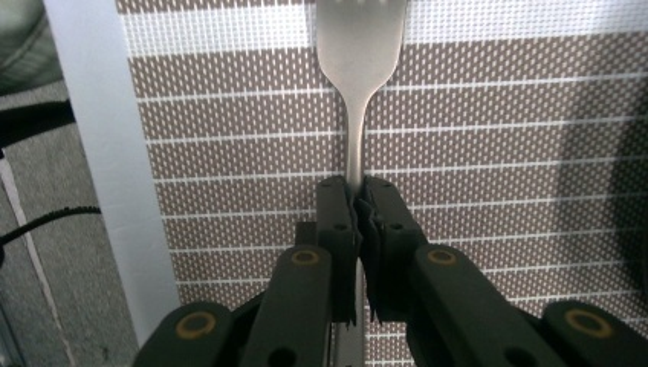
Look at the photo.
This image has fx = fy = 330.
<question>Quick one: depth of point 384,95?</question>
<answer>approximately 9.9 centimeters</answer>
<question>Point 200,75 to point 554,118, how far?</question>
<answer>approximately 10.8 centimeters</answer>
<question>What's the depth to point 459,52?</question>
<answer>approximately 9.6 centimeters</answer>
<question>Find the depth of point 200,75.</question>
<answer>approximately 9.7 centimeters</answer>
<question>Next, the distance between point 384,95 and point 283,210.</question>
<answer>approximately 4.9 centimeters</answer>
